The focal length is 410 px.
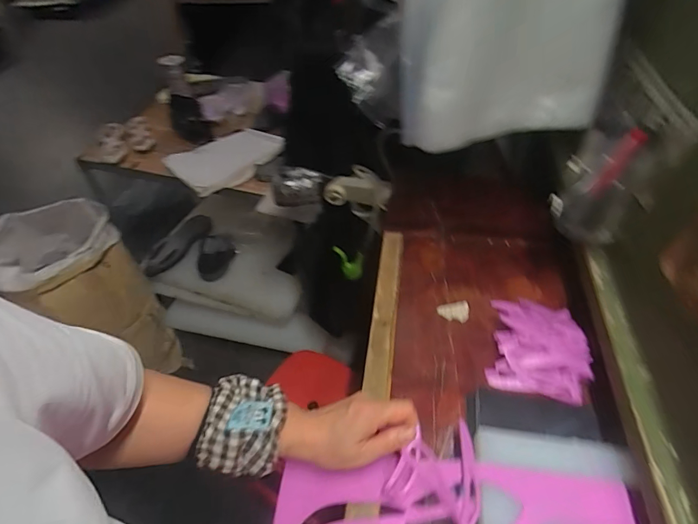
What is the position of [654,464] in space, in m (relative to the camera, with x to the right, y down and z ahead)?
(0.266, 0.176, 0.353)

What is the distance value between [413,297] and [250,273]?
99.9cm

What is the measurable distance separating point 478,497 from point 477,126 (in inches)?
16.84

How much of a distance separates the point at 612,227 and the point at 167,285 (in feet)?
4.559

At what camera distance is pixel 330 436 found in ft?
1.247

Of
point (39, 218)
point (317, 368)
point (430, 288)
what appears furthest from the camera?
point (39, 218)

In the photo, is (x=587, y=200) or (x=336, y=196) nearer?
(x=587, y=200)

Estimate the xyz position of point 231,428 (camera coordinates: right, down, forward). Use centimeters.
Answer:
(-10.4, 14.7, 35.8)

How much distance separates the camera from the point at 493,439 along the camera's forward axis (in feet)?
1.392

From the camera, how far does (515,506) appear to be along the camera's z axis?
378mm

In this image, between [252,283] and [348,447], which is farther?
[252,283]

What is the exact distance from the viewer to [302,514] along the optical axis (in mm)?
395

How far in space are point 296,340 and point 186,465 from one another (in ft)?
1.582

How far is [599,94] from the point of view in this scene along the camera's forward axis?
513 mm

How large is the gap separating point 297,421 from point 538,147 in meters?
0.674

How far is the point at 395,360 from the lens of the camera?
522mm

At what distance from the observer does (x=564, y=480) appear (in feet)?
1.290

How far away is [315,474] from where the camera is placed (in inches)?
16.28

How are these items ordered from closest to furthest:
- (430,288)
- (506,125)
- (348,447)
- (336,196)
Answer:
(348,447), (506,125), (430,288), (336,196)

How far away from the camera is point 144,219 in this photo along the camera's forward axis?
1990 millimetres

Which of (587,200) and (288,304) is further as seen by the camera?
(288,304)

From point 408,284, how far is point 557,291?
22.3 centimetres

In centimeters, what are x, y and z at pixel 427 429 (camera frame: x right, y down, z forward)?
(8.8, 18.9, 45.8)
